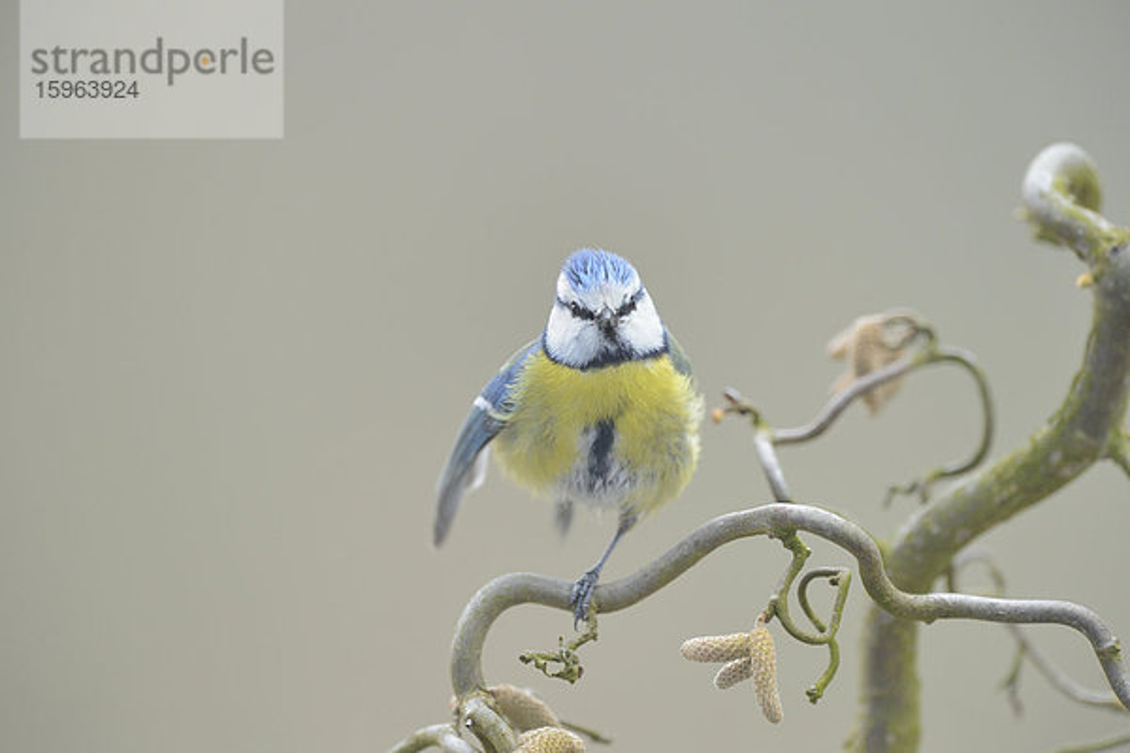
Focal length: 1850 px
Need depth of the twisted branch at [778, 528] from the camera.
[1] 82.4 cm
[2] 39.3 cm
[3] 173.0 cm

2

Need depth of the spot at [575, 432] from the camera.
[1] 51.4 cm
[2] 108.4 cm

1

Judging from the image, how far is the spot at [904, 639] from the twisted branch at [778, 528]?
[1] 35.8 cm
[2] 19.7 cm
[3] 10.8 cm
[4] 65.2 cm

3

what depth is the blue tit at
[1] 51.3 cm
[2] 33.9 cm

1

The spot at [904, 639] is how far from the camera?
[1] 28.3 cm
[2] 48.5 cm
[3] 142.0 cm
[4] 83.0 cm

2

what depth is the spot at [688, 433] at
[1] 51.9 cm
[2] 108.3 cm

1

